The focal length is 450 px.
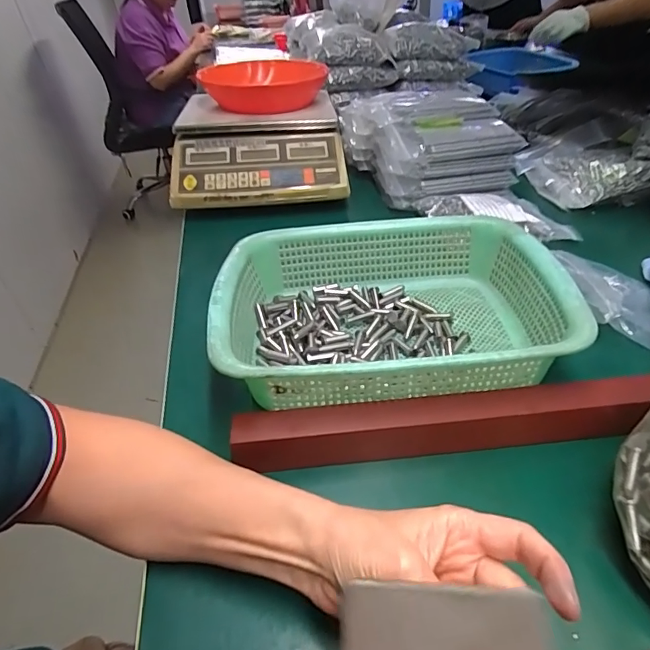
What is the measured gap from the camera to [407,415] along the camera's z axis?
12.97 inches

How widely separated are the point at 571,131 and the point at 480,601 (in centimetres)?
85.5

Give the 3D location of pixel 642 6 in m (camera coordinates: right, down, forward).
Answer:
(0.870, -0.871, 1.161)

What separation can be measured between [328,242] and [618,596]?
368mm

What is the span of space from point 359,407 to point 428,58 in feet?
2.909

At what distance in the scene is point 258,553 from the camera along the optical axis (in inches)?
10.23

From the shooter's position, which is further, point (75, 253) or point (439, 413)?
point (75, 253)

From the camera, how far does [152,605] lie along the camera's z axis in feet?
0.912

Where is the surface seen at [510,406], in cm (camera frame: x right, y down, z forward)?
(13.7, 6.0, 33.2)

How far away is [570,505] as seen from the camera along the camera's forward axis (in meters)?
0.312

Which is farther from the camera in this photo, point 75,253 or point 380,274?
point 75,253

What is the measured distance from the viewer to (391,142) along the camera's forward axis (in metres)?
0.632

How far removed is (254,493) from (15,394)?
161 millimetres

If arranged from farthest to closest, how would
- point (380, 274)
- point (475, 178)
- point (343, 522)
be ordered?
point (475, 178) → point (380, 274) → point (343, 522)

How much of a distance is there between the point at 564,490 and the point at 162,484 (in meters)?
0.269

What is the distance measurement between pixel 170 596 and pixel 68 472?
0.096m

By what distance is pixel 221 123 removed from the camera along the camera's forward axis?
67.3 centimetres

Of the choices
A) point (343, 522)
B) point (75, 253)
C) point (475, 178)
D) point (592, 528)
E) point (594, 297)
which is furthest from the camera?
point (75, 253)

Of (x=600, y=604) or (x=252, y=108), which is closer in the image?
(x=600, y=604)

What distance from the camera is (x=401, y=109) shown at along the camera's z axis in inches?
25.88

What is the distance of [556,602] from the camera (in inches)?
7.61

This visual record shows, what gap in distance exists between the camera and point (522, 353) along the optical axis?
310 millimetres

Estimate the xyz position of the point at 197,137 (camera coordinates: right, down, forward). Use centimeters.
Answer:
(-18.5, -27.4, 66.2)
